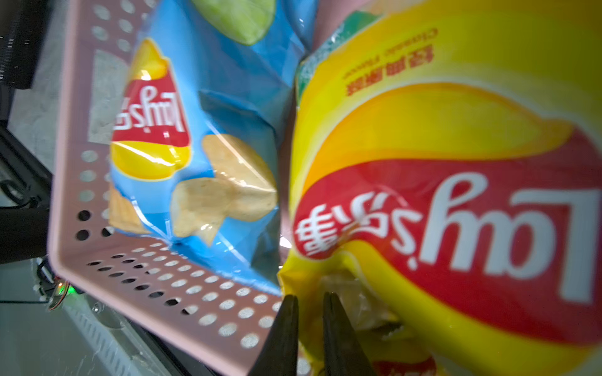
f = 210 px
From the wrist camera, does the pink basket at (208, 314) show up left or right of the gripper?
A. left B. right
A. left
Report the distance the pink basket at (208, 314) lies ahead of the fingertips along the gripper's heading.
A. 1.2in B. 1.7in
A. 1.2in
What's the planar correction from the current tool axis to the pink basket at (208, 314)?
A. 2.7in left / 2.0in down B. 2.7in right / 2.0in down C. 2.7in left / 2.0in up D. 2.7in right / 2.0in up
A. 2.7in left / 2.0in down
